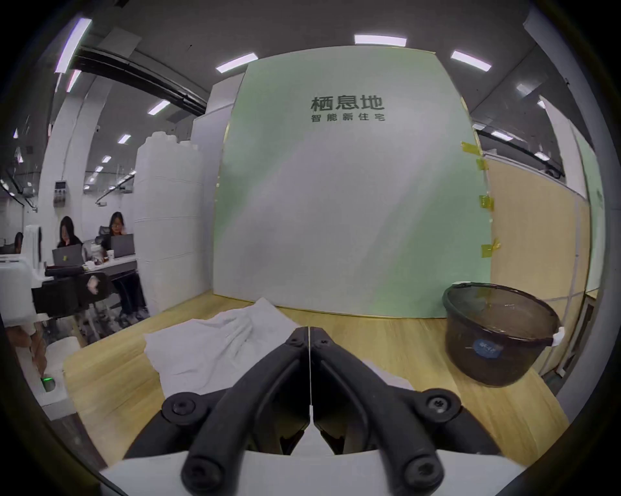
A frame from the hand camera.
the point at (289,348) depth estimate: 7.7 centimeters
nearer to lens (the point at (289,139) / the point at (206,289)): the point at (289,139)
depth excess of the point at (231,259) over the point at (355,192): 11.0 centimeters
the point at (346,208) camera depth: 60.9 centimeters
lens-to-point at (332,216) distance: 62.0 centimeters
